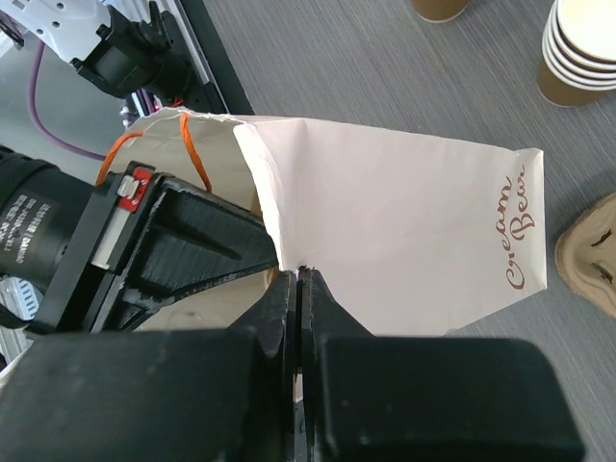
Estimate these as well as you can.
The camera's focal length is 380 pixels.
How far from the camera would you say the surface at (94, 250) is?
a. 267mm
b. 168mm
b
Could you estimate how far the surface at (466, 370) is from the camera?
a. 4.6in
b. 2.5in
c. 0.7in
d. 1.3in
d
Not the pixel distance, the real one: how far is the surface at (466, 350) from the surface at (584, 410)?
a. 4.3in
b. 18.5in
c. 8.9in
b
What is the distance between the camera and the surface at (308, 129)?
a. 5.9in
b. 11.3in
a
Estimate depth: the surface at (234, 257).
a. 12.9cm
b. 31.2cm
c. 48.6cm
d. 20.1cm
d
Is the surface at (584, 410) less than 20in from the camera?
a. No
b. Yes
b
